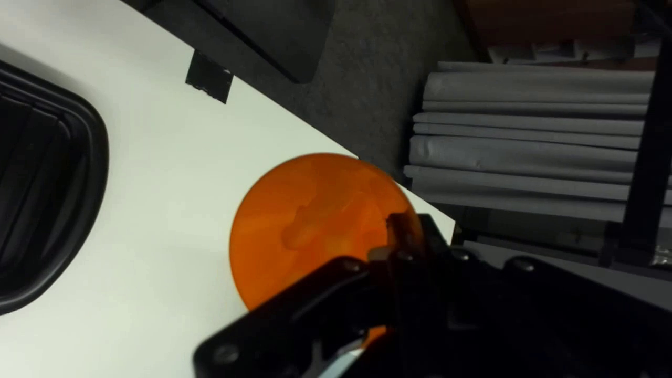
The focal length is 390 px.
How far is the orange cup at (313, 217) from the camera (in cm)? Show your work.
Physical span ≈ 8.8 cm
Edge pixels: (229, 251), (397, 184)
Apparent span = √((397 − 229)² + (251 − 184)²) = 181 px
Distance from the camera = focal length × physical span / apparent span = 390 × 8.8 / 181 = 19.0 cm
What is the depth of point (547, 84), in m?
2.15
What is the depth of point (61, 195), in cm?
28.5
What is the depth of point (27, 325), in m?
0.28
